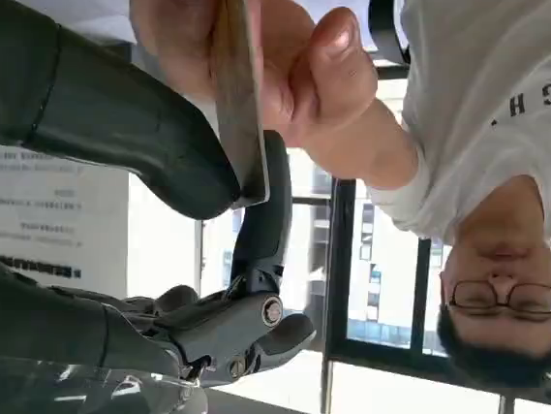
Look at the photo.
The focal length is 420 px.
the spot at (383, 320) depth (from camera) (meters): 3.65
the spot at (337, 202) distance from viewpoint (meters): 3.77
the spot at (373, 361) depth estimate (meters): 3.54
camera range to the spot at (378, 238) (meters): 3.73
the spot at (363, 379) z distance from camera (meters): 3.53
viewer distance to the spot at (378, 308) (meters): 3.68
